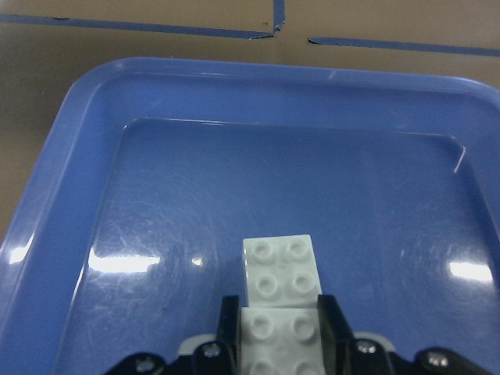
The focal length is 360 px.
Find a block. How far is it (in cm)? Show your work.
Position in the image: (280, 269)
Edges: (245, 275), (317, 270)
Span in the image = √((317 - 245)² + (275 - 270)²) = 72 px
Physical span ≈ 3.2 cm
Depth = focal length × physical span / span in the image = 360 × 3.2 / 72 = 16.0 cm
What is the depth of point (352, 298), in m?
0.17
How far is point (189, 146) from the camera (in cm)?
22.2
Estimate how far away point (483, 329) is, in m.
0.17
